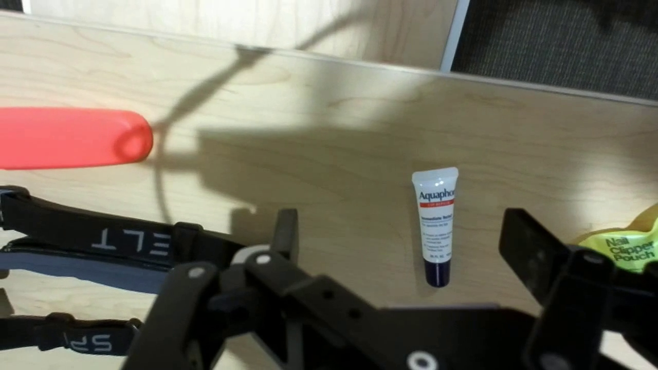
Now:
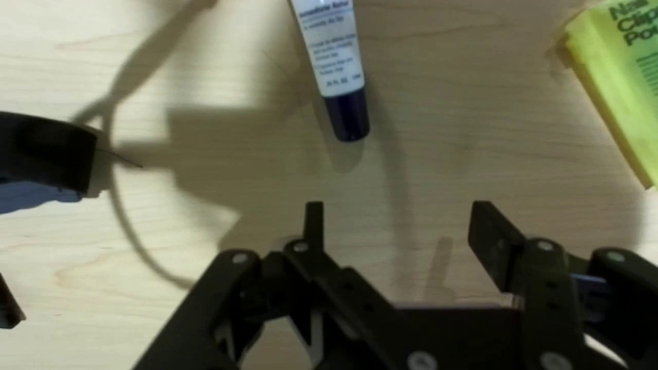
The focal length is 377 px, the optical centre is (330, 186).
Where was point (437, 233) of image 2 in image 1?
hidden
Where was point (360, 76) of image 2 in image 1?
[449, 254]
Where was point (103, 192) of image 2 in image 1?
hidden
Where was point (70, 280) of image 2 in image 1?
hidden
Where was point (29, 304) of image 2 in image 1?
hidden
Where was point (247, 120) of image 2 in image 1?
[369, 259]
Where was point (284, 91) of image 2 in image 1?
[397, 247]
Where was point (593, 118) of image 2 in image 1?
hidden
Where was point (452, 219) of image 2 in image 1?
hidden
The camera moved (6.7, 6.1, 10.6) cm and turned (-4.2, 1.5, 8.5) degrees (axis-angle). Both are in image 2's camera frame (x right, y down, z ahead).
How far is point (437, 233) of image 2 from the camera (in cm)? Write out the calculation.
Same point in image 1: hidden, so can't triangulate
Depth ~ 20.5 cm
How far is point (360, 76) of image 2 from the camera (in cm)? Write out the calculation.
Same point in image 1: (449, 254)
Lens distortion: small
Without the rotation = (449, 254) rotated by (4.2, -1.5, -8.5) degrees = (444, 208)
Shift in y = 208 - 76 = 132 px
Pixels from centre = 208 - 186 = 22 px
Depth = (focal length * move down - pixels from centre * move ahead) / shift = (377 * 6.1 - 22 * 10.6) / 132 = (2299.7 - 233.2) / 132 = 2066.5 / 132 = 15.7 cm
